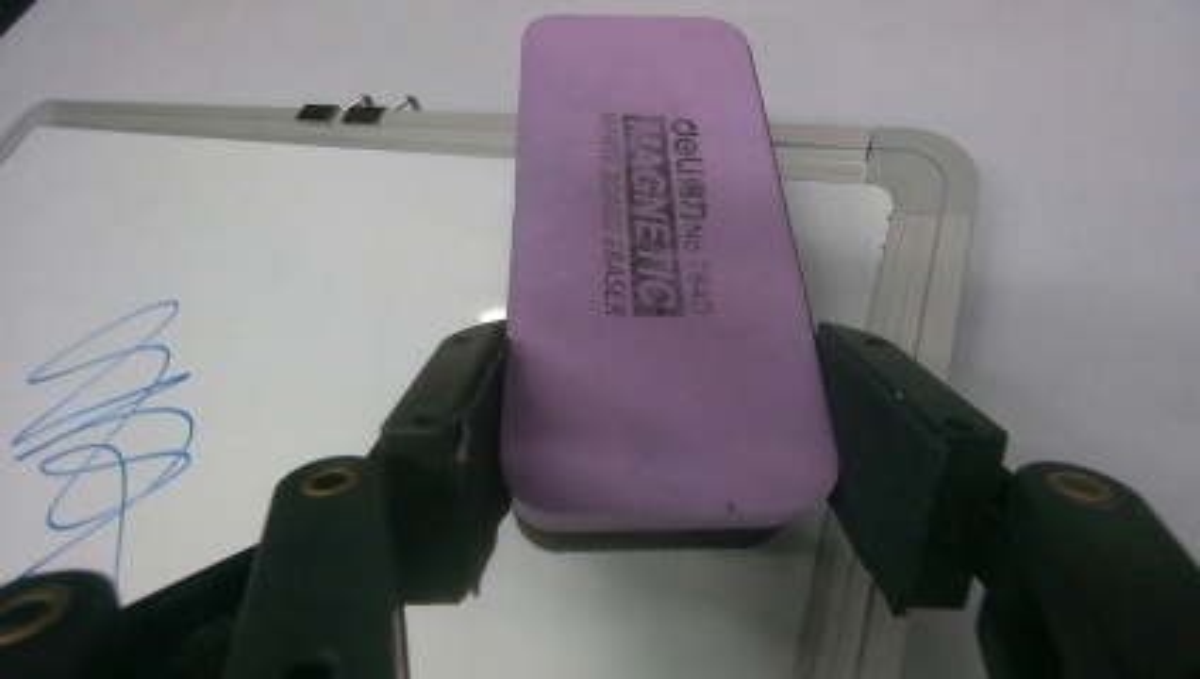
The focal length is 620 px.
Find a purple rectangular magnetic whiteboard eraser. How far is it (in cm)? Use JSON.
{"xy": [669, 437], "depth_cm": 8.6}
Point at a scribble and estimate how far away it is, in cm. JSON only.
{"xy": [106, 445], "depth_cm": 19.7}
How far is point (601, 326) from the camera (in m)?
0.094
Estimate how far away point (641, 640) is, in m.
0.123
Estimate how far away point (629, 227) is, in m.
0.104
